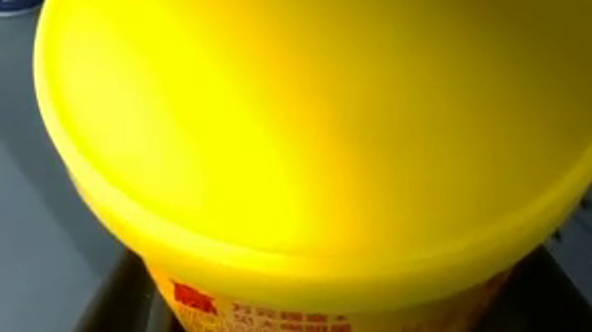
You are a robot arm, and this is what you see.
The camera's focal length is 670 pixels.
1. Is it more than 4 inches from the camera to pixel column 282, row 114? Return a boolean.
False
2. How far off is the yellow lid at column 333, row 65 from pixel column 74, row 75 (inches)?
1.2 inches.
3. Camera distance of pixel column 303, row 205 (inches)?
2.7 inches.
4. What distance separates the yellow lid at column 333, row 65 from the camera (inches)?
3.0 inches.
